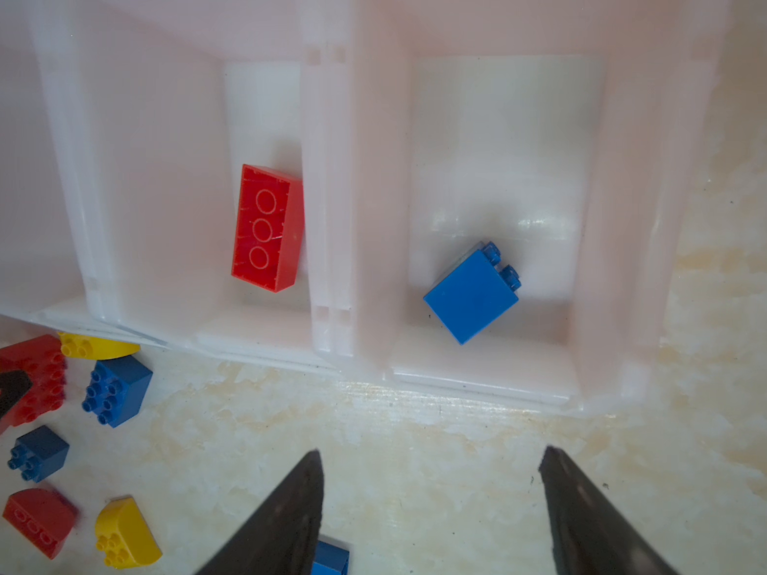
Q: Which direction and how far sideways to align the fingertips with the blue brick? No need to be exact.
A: Best guess: 2 cm right.
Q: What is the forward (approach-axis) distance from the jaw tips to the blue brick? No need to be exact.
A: Around 8 cm forward.
